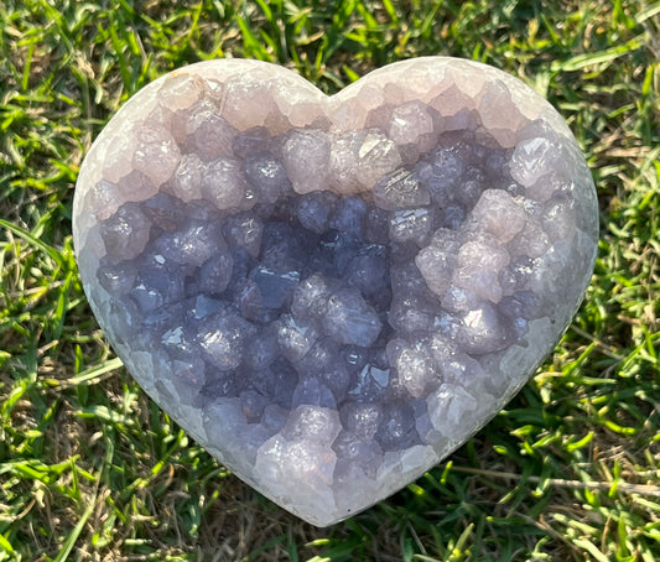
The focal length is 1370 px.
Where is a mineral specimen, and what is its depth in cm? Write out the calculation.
Pixel: (334, 265)
Edge pixels: (82, 276), (594, 250)
Size in the image = sqrt((594 - 82)^2 + (276 - 250)^2) = 513 px
Actual size ≈ 11.0 cm
Depth = focal length * actual size / size in the image = 1370 * 11.0 / 513 = 29.4 cm
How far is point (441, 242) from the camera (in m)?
0.291
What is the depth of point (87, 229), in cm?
29.7
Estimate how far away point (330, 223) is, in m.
0.299
